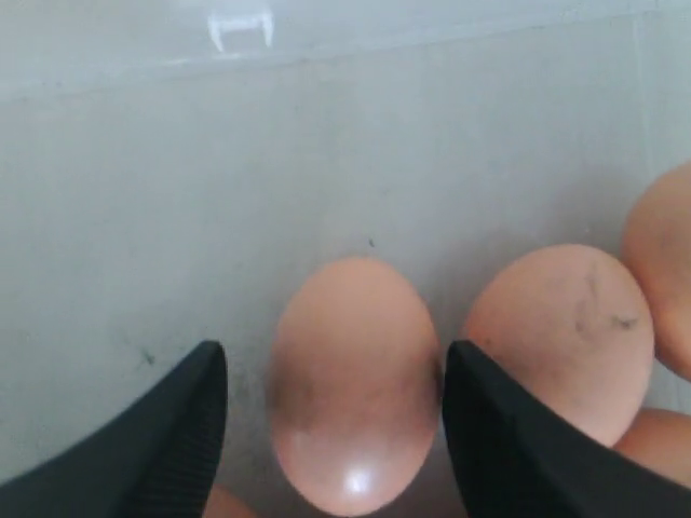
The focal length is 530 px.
**Question:** How far from the camera would you say the brown eggs @ (355, 378) is? [centimeters] Just the number.
**Answer:** 11.1

**Question:** At what distance from the camera does the surface at (516, 19) appear? [centimeters] Just the number.
**Answer:** 16.1

**Question:** From where the camera is, is the surface at (366, 223) the more distant one compared to the surface at (518, 370)? True or false?
**Answer:** True

**Question:** what is distance of the surface at (344, 169) to the camera
[centimeters] Just the number.
**Answer:** 15.8

**Question:** Please give distance of the surface at (189, 119) from the brown eggs @ (355, 378). [centimeters] Just the number.
**Answer:** 9.0

**Question:** Need to know if the surface at (384, 288) is further from the camera than the surface at (189, 119). True or false?
**Answer:** False

**Question:** How far off is the surface at (227, 284) from whoever took this picture? [centimeters] Just the number.
**Answer:** 15.6

